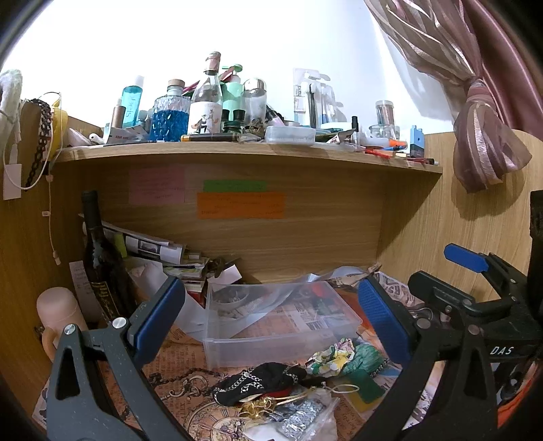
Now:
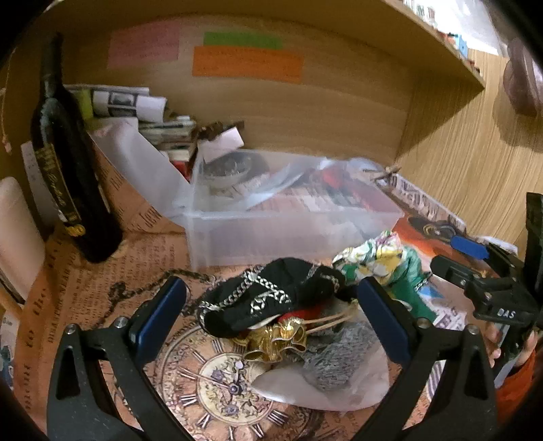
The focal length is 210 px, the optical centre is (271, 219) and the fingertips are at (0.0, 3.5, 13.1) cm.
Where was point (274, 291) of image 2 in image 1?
[254, 382]
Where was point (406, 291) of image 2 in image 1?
[359, 377]
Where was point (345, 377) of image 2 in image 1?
[301, 430]
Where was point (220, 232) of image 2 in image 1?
[227, 345]
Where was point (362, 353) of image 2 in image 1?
[313, 417]
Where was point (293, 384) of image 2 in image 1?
[269, 433]
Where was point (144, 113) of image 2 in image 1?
[166, 258]
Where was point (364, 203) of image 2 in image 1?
[343, 309]
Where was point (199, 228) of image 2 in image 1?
[213, 346]
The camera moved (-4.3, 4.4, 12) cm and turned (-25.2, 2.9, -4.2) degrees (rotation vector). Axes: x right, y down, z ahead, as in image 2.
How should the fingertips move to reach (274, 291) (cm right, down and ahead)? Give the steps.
In image 1: (254, 382)
Lens distortion: too large to triangulate
Depth by eye ≈ 12.7 cm
Right of the camera = (x - centre x) × depth / focal length = (274 - 271) × 12.7 / 210 = 0.2 cm
Down from the camera = (y - centre y) × depth / focal length = (291 - 219) × 12.7 / 210 = 4.4 cm
From the fingertips = (right, down, depth) - fingertips = (0.2, 4.4, 12.7) - (0.0, 3.5, 13.1) = (0.2, 0.9, -0.4) cm
Is that point where the fingertips would close? yes
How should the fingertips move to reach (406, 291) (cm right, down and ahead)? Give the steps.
In image 1: (359, 377)
Lens distortion: too large to triangulate
Depth by eye ≈ 18.0 cm
Right of the camera ≈ 14.4 cm
Down from the camera ≈ 7.7 cm
From the fingertips = (right, down, depth) - fingertips = (14.4, 7.7, 18.0) - (0.0, 3.5, 13.1) = (14.4, 4.2, 4.9) cm
Is that point where the fingertips would close? no
